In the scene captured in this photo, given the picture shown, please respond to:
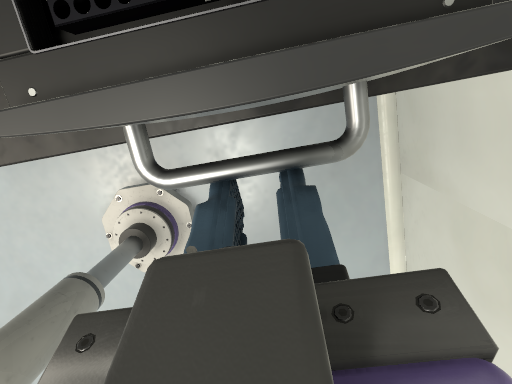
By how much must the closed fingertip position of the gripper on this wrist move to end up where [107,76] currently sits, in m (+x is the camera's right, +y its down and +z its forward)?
(-0.064, -0.044, -0.034)

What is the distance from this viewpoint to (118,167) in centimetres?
114.3

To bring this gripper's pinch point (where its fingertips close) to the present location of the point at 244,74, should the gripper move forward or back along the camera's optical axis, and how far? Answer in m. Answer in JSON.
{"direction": "back", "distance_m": 0.065}

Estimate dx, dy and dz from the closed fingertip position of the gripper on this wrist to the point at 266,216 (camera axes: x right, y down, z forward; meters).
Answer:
(0.039, 0.100, 0.996)

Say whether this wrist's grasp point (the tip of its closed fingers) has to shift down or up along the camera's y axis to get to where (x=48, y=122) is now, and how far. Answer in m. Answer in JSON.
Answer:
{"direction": "up", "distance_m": 0.019}

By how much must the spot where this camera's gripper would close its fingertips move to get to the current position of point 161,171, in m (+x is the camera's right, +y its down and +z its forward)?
(-0.046, -0.005, -0.019)

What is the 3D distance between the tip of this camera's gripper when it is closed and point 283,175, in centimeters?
2.6

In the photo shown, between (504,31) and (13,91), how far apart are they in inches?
7.15

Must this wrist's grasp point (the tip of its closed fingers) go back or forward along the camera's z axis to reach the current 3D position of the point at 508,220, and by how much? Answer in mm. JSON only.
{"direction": "forward", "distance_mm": 390}

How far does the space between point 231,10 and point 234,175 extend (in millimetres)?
66

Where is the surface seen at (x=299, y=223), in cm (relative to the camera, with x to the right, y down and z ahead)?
(1.5, 1.1, 10.5)

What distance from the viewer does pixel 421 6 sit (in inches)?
4.32

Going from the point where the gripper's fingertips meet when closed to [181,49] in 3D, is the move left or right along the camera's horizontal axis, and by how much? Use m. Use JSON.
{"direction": "left", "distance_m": 0.032}

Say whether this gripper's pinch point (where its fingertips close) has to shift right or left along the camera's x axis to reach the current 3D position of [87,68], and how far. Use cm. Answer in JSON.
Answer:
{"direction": "left", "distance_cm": 7.2}

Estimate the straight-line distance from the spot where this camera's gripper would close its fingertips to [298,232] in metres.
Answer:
0.06

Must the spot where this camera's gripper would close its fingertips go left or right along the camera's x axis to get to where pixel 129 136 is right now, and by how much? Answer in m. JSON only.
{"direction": "left", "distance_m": 0.059}

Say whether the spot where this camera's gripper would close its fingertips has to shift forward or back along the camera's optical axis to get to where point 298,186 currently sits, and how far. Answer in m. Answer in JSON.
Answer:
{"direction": "back", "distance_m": 0.035}

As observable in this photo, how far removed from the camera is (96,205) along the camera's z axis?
3.908 ft

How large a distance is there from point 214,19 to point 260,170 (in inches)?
2.48

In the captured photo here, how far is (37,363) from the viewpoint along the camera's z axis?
545 millimetres
